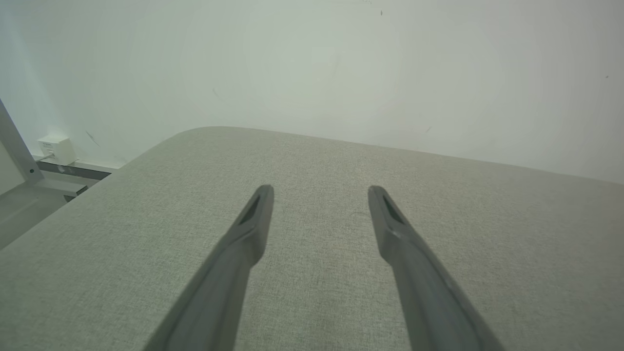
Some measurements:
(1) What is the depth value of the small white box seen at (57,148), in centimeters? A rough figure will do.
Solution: 76
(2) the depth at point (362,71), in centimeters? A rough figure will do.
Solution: 58
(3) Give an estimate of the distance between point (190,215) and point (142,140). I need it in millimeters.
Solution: 659
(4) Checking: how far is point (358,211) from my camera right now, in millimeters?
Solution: 282
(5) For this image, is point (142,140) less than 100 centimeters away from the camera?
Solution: Yes.
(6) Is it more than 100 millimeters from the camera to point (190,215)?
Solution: Yes.
